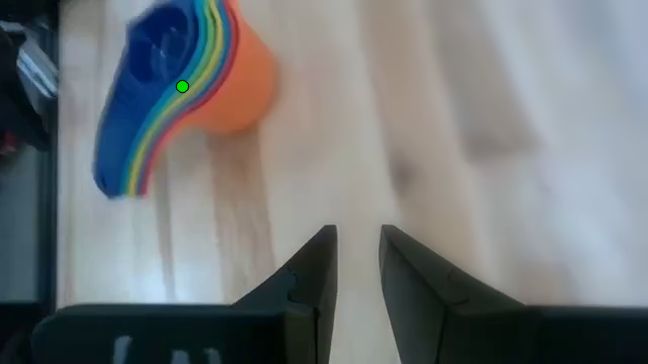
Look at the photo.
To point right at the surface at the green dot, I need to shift 9.6 centimeters to the left and 4.3 centimeters up.
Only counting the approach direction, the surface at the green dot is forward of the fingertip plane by 10.2 centimeters.
